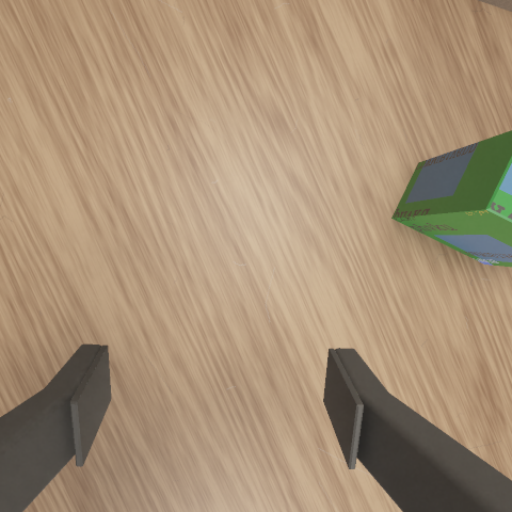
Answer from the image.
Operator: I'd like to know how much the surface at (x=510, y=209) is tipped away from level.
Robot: 0 deg
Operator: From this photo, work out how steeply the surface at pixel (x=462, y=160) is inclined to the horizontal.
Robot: 90 deg
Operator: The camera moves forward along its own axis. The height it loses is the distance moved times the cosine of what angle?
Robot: 7 deg
